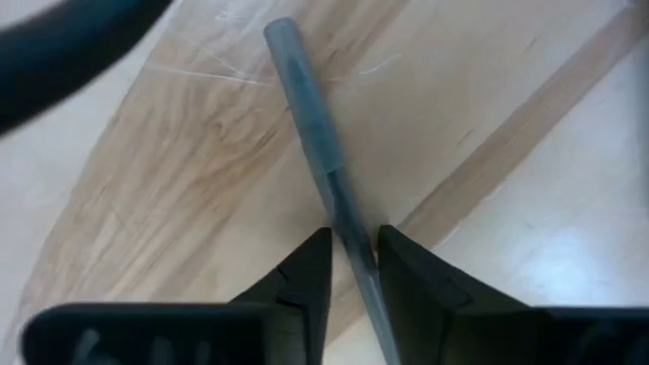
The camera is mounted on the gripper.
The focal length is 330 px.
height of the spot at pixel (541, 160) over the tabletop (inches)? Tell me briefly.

Relative to the tabletop, the height of the spot at pixel (541, 160) is 0.0 in.

